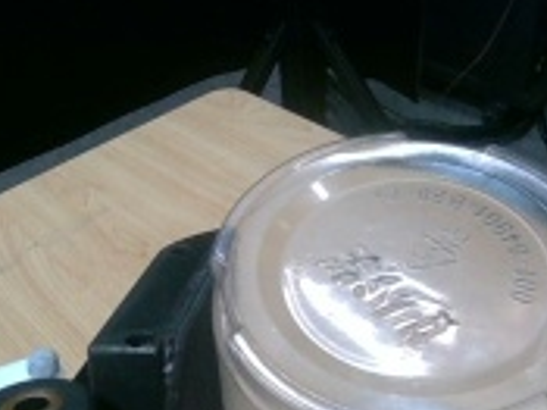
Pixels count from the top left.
Pixel (492,267) is it farther from camera than pixel (273,114)?
Answer: no
Guess how far pixel (89,7) is from the lens.
Answer: 1185 millimeters
Tell me the distance from the camera to pixel (48,145).
Answer: 1229 millimeters
